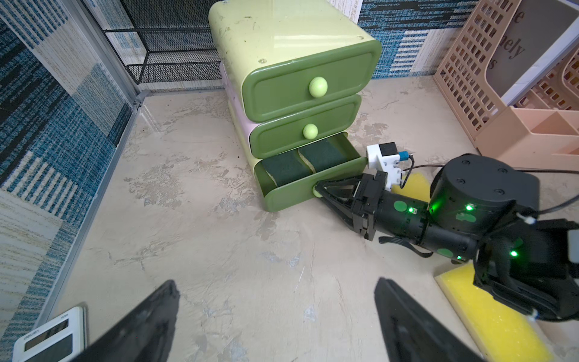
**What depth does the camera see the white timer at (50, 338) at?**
Maybe 26.8 centimeters.

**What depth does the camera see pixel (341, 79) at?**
Maybe 25.7 centimeters.

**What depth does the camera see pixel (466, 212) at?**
Maybe 18.7 centimeters.

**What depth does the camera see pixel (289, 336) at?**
Maybe 27.8 centimeters.

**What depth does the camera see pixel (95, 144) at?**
Maybe 46.0 centimeters.

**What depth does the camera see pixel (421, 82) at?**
Maybe 59.0 centimeters.

